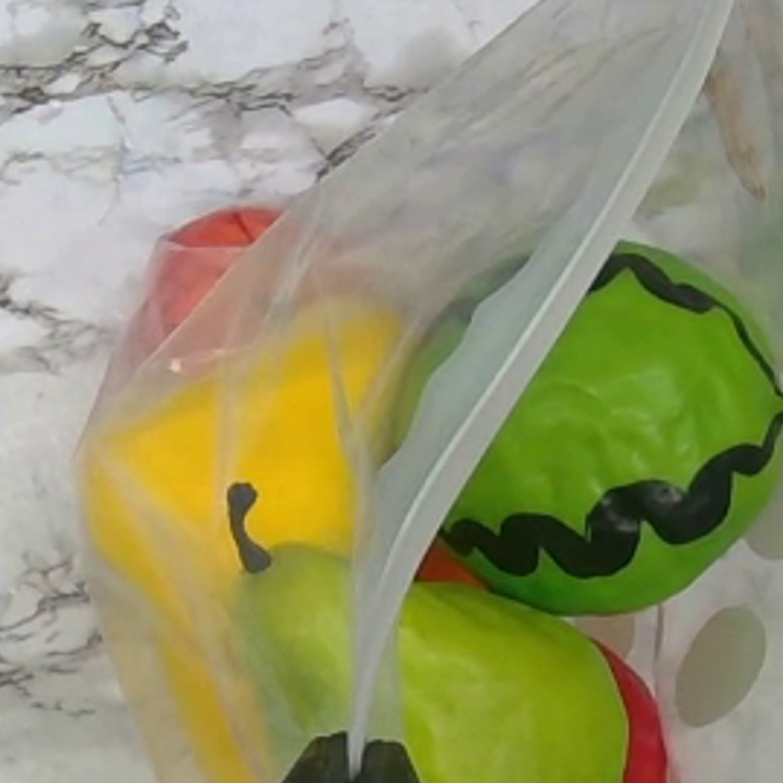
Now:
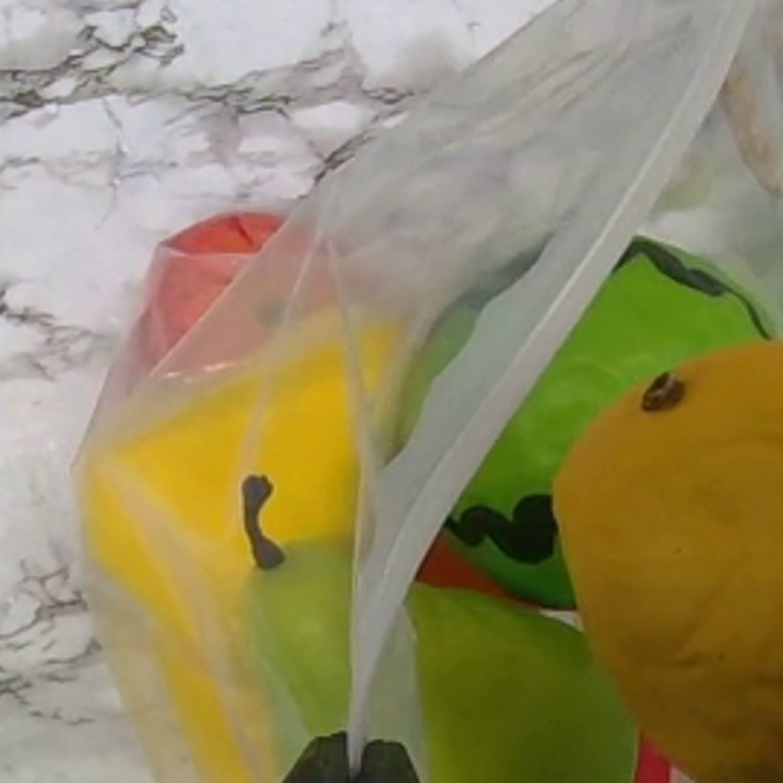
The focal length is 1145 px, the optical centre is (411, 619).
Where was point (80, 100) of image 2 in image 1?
[84, 96]
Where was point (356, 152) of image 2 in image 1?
[357, 149]
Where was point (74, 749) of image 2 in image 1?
[75, 740]
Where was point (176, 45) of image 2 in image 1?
[179, 42]
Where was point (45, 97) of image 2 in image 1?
[49, 93]
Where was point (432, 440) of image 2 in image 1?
[440, 418]
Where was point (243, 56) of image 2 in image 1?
[246, 53]
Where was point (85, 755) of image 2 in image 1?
[87, 746]
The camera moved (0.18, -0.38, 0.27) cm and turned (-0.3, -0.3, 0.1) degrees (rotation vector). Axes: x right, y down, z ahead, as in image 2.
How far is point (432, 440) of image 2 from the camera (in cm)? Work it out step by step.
In image 1: (440, 418)
Lens distortion: small
Corrected for the turn = (440, 418) rotated by (0.3, 0.3, -0.1) degrees = (446, 412)
Disparity in y = 412 − 440 = -28 px
Pixels from centre = 412 − 619 = -207 px
Depth = (focal length × move down − pixels from centre × move ahead) ÷ disparity = (1145 × (-0.38) − (-207) × 0.27) ÷ (-28) = (-435.1 − (-55.89)) ÷ (-28) = -379.21 ÷ (-28) = 13.5 cm
